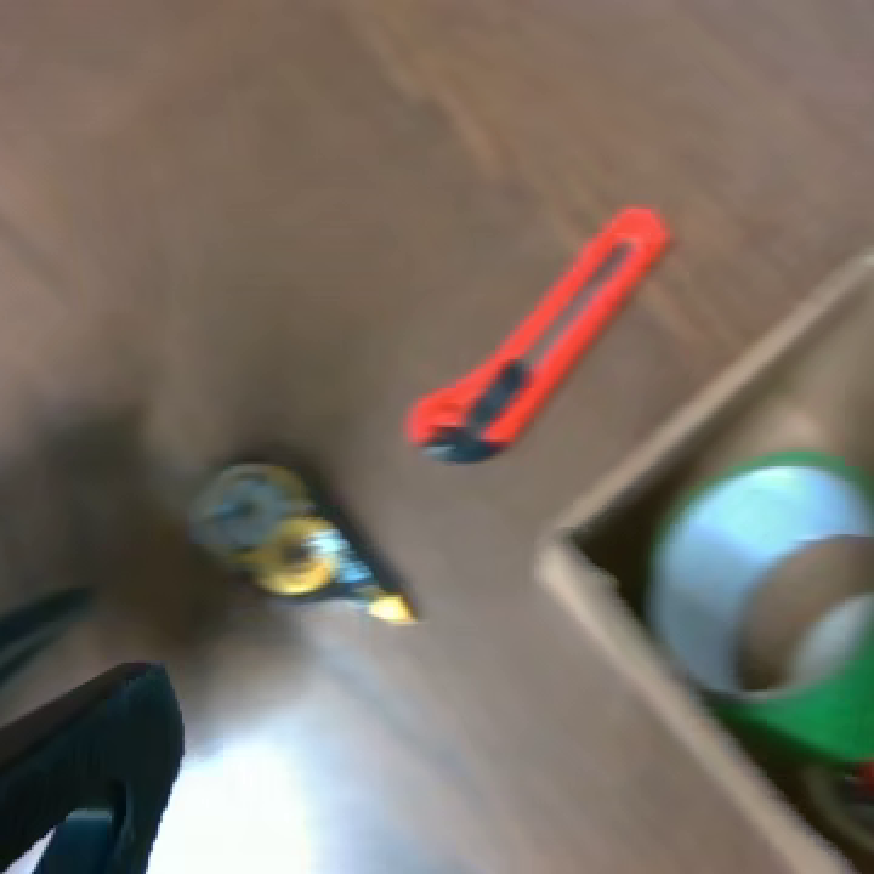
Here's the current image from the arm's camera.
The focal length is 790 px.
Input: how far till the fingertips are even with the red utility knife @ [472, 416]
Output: Around 227 mm
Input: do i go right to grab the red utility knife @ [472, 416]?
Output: No
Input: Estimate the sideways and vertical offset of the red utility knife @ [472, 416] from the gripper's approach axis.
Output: Left: 24 mm, then down: 58 mm
